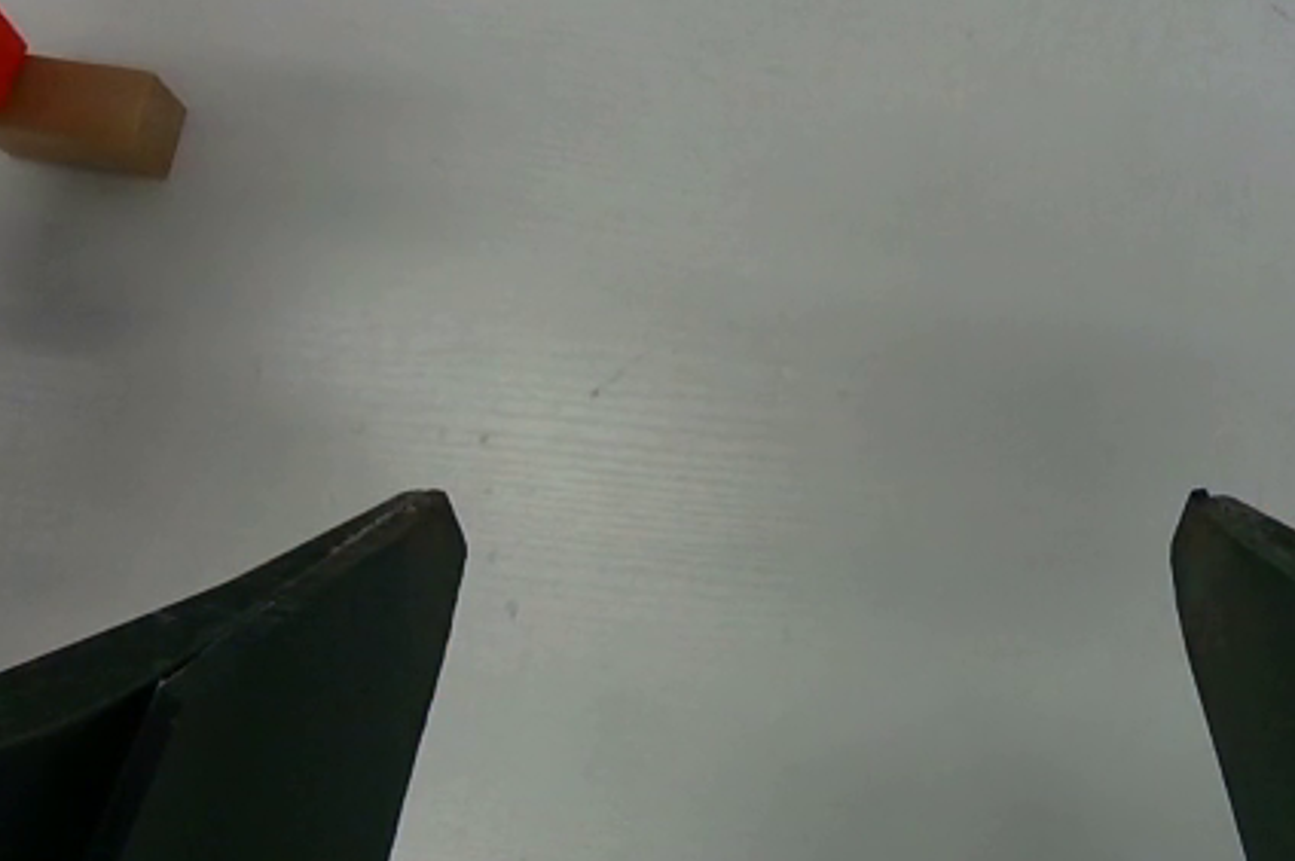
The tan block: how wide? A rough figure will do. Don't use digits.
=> Three centimetres
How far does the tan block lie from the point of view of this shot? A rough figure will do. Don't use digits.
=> Thirty-five centimetres
